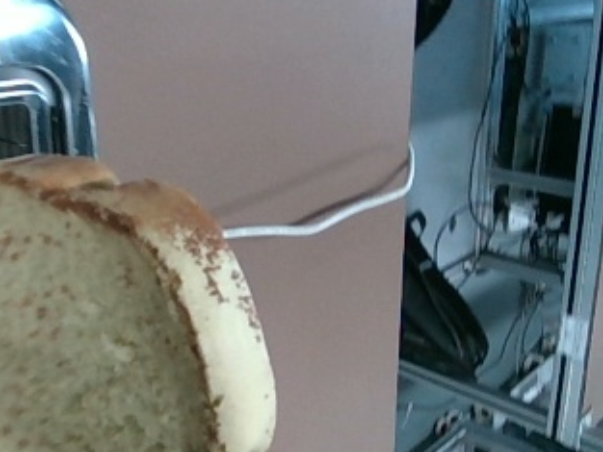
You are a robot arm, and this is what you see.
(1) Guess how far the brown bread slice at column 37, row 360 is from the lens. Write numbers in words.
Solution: Seventeen centimetres
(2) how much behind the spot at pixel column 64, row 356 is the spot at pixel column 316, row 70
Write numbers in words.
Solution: Fifty-one centimetres
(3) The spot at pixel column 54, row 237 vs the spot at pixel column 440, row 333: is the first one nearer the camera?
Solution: Yep
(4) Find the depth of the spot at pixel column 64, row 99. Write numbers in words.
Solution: Thirty-one centimetres
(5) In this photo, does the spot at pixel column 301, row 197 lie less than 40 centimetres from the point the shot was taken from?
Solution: Nope
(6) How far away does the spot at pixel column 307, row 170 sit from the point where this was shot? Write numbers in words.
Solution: Seventy centimetres
